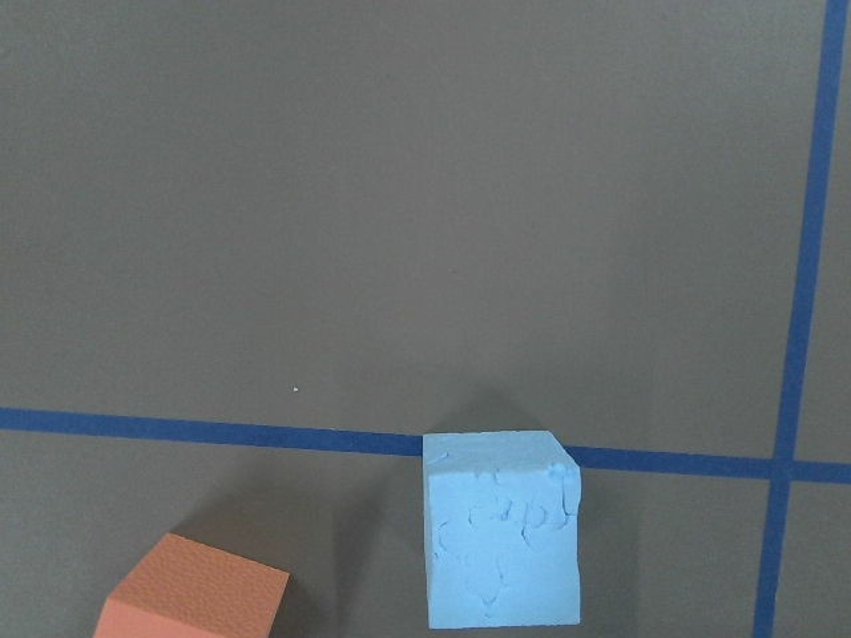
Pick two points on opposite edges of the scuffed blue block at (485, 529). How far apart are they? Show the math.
True span ≈ 5.6 cm
Edges: (424, 531), (576, 528)
Span in pixels = √((576 − 424)² + (531 − 528)²) = 152 px
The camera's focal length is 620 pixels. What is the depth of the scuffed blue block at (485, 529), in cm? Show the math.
Distance from the camera = focal length × true span ÷ span in pixels = 620 × 5.6 ÷ 152 = 22.8 cm
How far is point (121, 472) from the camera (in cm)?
28.3
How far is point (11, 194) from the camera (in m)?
0.272
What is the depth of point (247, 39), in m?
0.270
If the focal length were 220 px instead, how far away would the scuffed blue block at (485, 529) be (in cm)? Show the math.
Distance from the camera = focal length × true span ÷ span in pixels = 220 × 5.6 ÷ 152 = 8.1 cm
